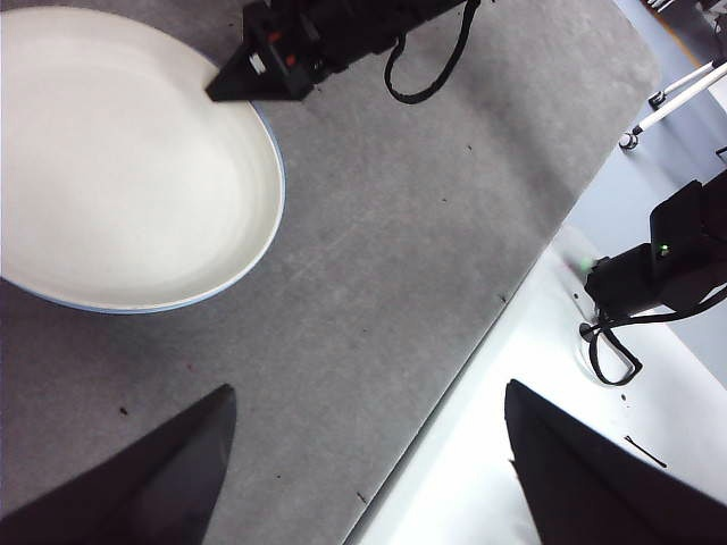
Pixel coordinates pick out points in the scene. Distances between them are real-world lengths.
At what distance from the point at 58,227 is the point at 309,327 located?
0.165 metres

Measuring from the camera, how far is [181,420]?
0.330 feet

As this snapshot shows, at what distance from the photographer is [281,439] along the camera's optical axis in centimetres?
33.1

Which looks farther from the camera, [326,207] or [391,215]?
[391,215]

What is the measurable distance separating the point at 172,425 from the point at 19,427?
8.93 inches

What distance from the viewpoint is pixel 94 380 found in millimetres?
291

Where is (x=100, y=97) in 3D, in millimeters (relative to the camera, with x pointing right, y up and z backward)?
(-162, 105, -309)

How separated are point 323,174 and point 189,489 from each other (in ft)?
1.141

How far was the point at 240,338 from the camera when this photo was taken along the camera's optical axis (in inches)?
13.43

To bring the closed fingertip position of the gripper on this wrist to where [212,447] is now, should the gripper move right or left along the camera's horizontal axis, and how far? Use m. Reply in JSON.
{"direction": "left", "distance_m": 0.034}

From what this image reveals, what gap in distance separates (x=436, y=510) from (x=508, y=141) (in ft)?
1.250

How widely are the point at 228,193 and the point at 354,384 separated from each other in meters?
0.158

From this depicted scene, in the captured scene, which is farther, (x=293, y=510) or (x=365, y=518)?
(x=365, y=518)

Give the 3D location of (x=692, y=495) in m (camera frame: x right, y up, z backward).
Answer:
(0.046, -0.032, -0.074)

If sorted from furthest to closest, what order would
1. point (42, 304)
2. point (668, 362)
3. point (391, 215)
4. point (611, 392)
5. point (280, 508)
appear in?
1. point (668, 362)
2. point (611, 392)
3. point (391, 215)
4. point (280, 508)
5. point (42, 304)

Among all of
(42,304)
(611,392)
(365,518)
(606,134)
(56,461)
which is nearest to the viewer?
(56,461)

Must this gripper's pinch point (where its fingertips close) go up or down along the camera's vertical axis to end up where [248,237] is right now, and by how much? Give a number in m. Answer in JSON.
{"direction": "up", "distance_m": 0.052}

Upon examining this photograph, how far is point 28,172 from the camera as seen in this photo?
0.279 meters

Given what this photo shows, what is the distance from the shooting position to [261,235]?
318mm

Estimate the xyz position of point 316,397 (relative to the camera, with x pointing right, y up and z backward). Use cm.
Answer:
(-3.8, -8.5, -35.2)

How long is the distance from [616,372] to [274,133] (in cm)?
39.8

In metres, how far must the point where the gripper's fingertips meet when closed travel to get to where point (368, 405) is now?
0.254

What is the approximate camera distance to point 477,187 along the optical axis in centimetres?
51.0

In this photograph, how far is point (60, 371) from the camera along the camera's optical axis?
28.4 cm

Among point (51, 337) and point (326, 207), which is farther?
point (326, 207)

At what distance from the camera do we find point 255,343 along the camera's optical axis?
0.345 meters

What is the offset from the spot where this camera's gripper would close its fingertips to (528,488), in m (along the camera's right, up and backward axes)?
(0.031, -0.014, 0.017)
